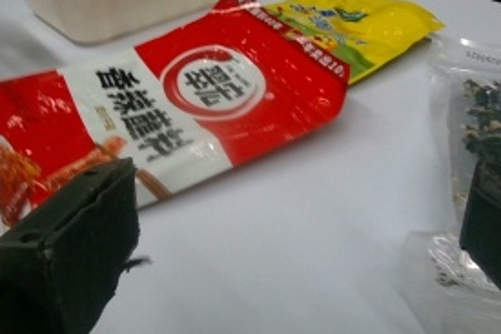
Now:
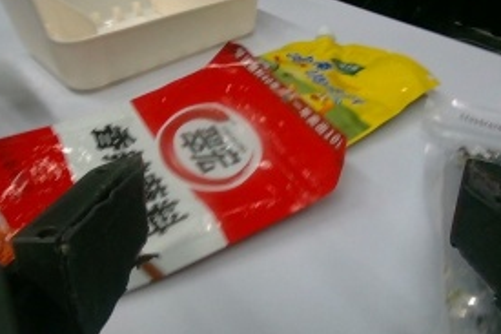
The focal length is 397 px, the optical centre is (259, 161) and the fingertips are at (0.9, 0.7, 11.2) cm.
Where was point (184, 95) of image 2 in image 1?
[188, 40]
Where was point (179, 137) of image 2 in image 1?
[183, 76]
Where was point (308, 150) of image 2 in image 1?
[313, 82]
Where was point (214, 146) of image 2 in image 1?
[218, 83]
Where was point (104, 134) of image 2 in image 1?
[109, 75]
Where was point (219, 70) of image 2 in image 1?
[221, 15]
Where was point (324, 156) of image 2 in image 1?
[329, 87]
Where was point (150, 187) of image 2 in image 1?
[155, 119]
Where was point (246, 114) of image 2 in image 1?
[250, 53]
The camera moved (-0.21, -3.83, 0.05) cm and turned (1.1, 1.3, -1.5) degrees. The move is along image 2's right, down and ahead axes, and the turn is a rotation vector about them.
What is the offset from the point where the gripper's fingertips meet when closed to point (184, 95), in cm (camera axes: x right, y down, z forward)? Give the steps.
In image 1: (188, 40)
Lens distortion: small
With the camera's turn undone = (188, 40) rotated by (-1.1, -1.3, 1.5) degrees = (182, 46)
Disparity in y = 46 - 95 = -49 px
Pixels from centre = 46 - 161 = -115 px
Depth = (focal length * move down - pixels from centre * move ahead) / disparity = (397 * (-3.83) - (-115) * 0.05) / (-49) = (-1520.51 - (-5.75)) / (-49) = -1514.76 / (-49) = 30.9 cm
Right of the camera = (x - centre x) * depth / focal length = (184 - 259) * 30.9 / 397 = -5.8 cm
Down from the camera = (y - centre y) * depth / focal length = (95 - 161) * 30.9 / 397 = -5.1 cm
From the fingertips = (right, down, depth) - fingertips = (-5.8, -5.1, 30.9) - (0.9, 0.7, 11.2) = (-6.7, -5.8, 19.7) cm
Is that point where the fingertips would close? no
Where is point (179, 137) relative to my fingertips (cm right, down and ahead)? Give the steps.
In image 1: (183, 76)
Lens distortion: small
With the camera's turn undone = (183, 76) rotated by (-1.1, -1.3, 1.5) degrees = (176, 81)
Disparity in y = 81 - 137 = -56 px
Pixels from centre = 81 - 161 = -80 px
Depth = (focal length * move down - pixels from centre * move ahead) / disparity = (397 * (-3.83) - (-80) * 0.05) / (-56) = (-1520.51 - (-4)) / (-56) = -1516.51 / (-56) = 27.1 cm
Right of the camera = (x - centre x) * depth / focal length = (179 - 259) * 27.1 / 397 = -5.5 cm
Down from the camera = (y - centre y) * depth / focal length = (137 - 161) * 27.1 / 397 = -1.6 cm
From the fingertips = (right, down, depth) - fingertips = (-5.5, -1.6, 27.1) - (0.9, 0.7, 11.2) = (-6.4, -2.3, 15.9) cm
Is that point where the fingertips would close? no
